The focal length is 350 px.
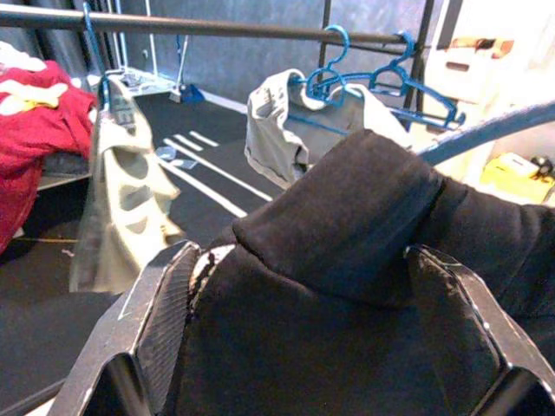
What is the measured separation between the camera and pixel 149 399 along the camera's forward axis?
0.240ft

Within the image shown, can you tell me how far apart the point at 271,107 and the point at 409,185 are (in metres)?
0.566

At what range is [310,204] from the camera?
0.333ft

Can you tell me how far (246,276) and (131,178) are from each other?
33.3cm

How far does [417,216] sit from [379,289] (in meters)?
0.025

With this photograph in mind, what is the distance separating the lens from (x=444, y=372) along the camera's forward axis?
0.081 m

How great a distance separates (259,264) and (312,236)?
1.7 centimetres

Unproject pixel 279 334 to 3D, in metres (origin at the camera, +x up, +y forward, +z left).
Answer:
(-0.037, 0.101, 0.000)

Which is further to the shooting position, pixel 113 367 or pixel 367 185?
pixel 367 185

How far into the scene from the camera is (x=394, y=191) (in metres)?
0.099

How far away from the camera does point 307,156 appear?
66.0cm

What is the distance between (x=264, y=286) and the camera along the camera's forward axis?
9.8cm

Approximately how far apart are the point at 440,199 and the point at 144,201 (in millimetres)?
360

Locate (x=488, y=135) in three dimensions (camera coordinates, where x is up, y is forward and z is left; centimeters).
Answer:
(2.5, 12.6, -7.3)

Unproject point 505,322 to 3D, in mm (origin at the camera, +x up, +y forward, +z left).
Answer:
(-24, 72, -45)

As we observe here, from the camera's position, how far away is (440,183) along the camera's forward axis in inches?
4.10

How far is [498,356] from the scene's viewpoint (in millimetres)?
66

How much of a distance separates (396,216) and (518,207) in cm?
5.0

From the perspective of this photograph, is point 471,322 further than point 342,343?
No

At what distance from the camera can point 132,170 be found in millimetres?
396
